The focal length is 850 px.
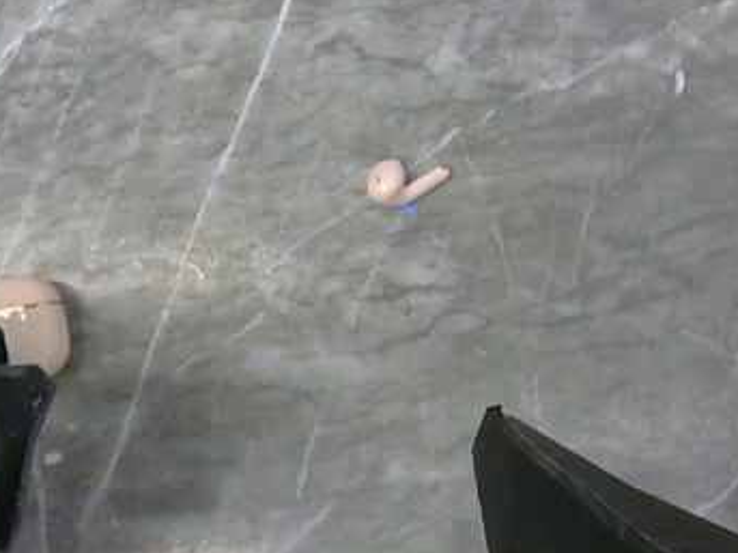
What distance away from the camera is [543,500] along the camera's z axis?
0.379ft

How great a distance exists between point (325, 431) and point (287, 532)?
4.4 cm

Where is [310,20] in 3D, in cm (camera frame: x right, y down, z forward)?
(-2.4, -10.4, 35.1)

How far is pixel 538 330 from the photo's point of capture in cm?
33.5

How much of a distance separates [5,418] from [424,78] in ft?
0.67

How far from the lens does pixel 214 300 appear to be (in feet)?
1.13

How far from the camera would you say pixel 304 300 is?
1.119 feet

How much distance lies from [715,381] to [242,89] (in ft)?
0.71

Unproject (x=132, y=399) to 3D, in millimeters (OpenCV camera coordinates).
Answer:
(-98, 51, 342)

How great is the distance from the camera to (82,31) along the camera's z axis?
1.172ft

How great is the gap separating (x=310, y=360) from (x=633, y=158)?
0.15 m

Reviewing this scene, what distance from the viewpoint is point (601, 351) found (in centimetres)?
33.3

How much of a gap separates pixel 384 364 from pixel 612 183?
111 millimetres

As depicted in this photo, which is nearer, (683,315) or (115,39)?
(683,315)

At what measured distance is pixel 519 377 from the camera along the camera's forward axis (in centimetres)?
33.3

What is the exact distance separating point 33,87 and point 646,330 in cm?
27.0

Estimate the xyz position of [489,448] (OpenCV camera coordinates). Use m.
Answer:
(0.020, 0.029, 0.144)

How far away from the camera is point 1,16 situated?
360mm

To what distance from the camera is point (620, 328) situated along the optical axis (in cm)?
33.3
